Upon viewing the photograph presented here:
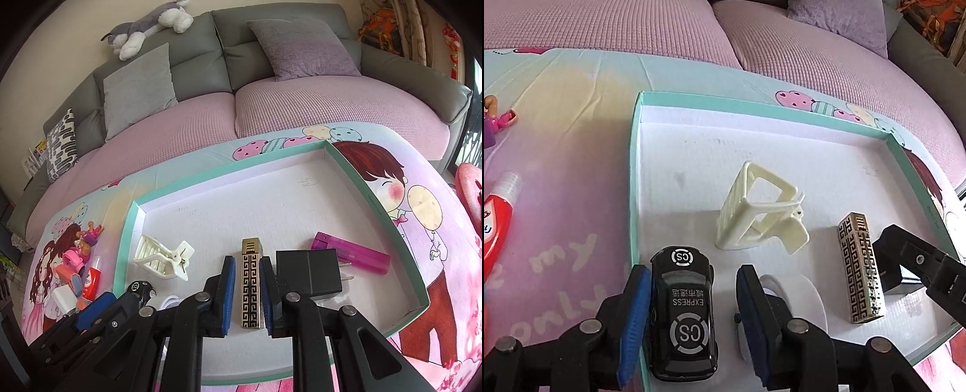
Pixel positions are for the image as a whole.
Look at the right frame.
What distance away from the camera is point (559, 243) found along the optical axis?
0.146 m

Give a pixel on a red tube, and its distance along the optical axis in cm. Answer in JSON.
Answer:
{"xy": [485, 224], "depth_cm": 11.9}

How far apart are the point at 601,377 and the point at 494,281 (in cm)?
11.3

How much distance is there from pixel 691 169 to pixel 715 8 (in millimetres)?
734

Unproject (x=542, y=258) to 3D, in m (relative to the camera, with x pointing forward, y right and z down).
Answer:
(0.138, -0.104, 0.036)

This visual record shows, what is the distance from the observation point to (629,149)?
204 mm

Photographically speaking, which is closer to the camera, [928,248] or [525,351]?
[525,351]

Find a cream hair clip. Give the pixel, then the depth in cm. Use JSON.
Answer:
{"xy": [757, 210], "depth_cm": 14.2}

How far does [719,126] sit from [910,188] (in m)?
0.225

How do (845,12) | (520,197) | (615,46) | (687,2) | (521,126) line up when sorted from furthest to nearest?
(845,12)
(687,2)
(615,46)
(521,126)
(520,197)

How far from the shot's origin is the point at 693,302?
0.123m

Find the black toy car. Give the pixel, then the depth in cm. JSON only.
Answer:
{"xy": [686, 322], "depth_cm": 11.7}

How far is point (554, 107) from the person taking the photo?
204mm

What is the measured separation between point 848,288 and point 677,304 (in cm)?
12.8

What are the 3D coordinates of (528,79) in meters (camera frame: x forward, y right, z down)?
(0.215, -0.190, -0.117)

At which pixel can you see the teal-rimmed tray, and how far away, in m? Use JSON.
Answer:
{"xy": [632, 178], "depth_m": 0.158}

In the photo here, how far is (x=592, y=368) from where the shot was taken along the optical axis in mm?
59

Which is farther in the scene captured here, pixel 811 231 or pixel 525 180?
pixel 811 231

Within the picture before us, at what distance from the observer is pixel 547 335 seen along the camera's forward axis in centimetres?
11.5

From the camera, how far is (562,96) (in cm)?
21.5

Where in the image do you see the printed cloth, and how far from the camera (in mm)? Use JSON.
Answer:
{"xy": [562, 140], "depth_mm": 188}

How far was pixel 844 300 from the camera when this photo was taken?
0.590ft
